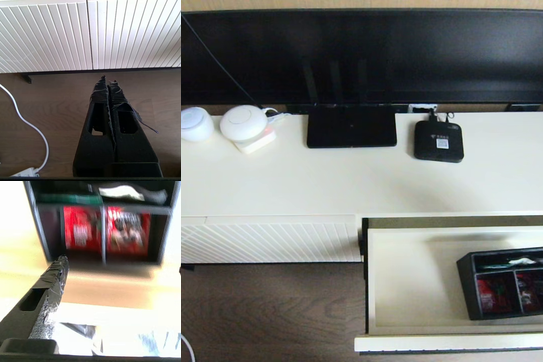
- What distance is pixel (89, 224) from the camera at? Answer in inches. Return JSON.
- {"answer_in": 9.7}
- How far does pixel (136, 264) lie from the point of view of this shot? Answer in inches. Return JSON.
- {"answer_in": 9.4}
- Depth of pixel (55, 193) from the viewer? Answer in inches. Return JSON.
- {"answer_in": 8.4}
